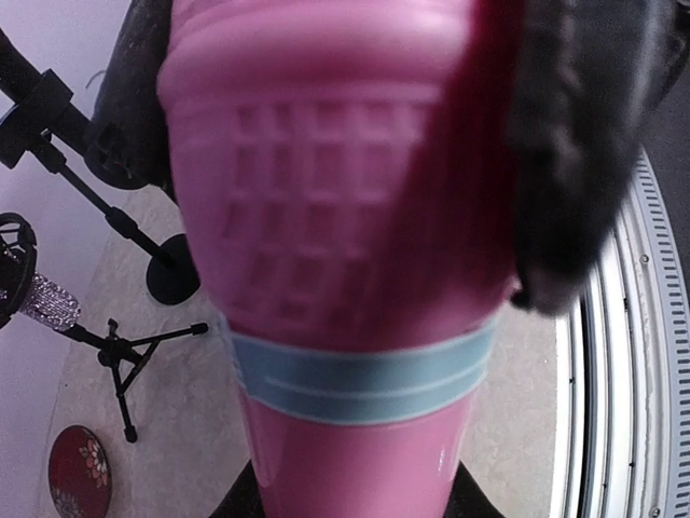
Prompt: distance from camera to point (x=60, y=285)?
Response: 0.507 m.

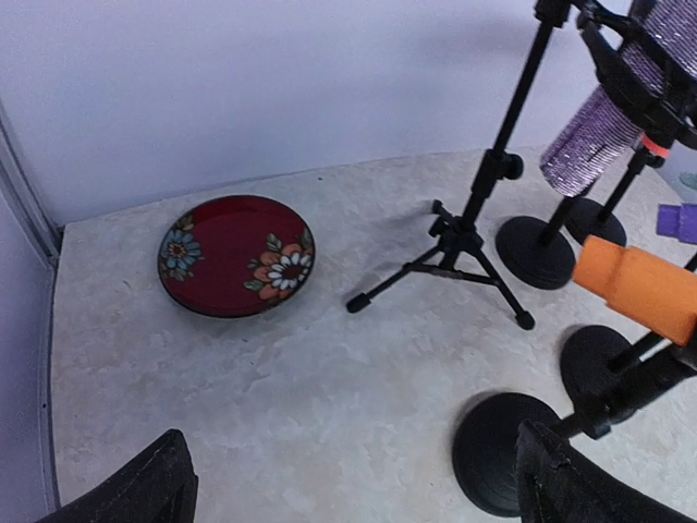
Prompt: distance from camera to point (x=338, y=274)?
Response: 0.389 m.

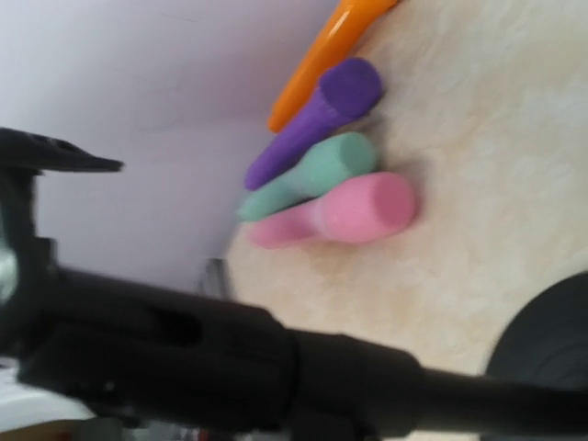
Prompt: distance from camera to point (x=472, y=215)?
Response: 0.250 m.

